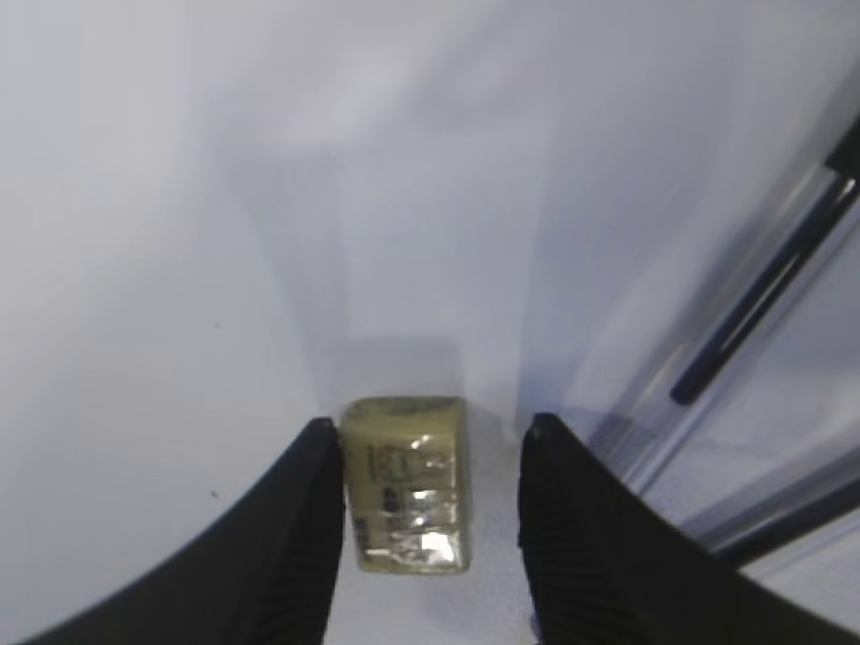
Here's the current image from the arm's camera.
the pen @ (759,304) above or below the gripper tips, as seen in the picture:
above
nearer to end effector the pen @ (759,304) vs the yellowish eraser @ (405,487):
the yellowish eraser
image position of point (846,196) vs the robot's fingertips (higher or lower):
higher
